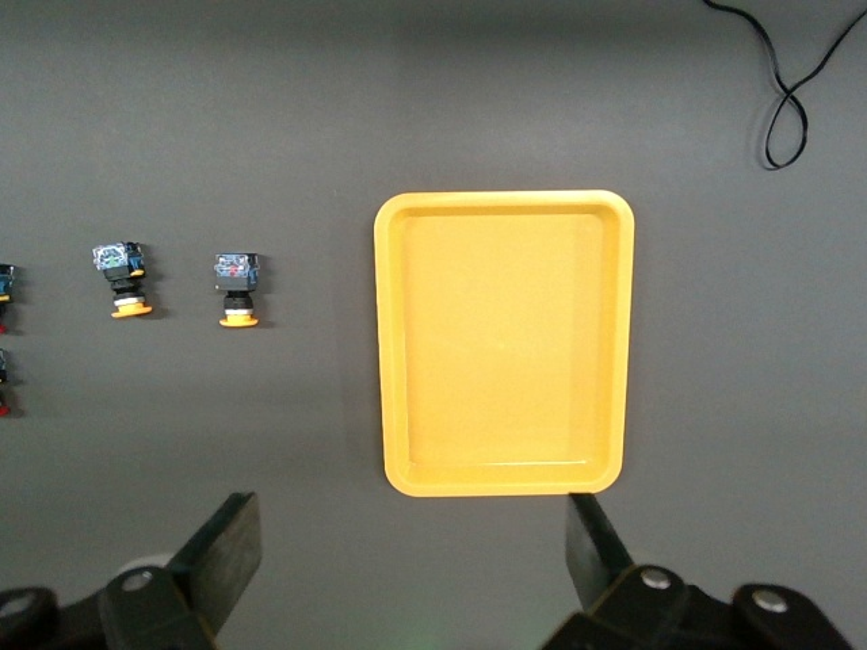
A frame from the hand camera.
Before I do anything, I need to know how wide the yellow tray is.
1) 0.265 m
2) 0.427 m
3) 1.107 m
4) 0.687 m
1

